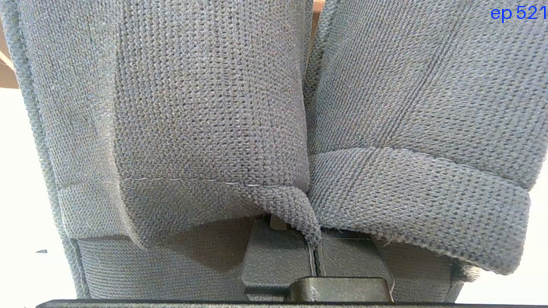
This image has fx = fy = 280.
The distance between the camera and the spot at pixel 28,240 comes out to 25.0 in.
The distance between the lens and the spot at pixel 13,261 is 24.1 in.
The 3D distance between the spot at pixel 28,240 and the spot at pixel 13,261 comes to 1.9 in.
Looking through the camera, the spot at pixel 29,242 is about 24.9 in away.
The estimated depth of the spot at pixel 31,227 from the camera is 25.5 in.
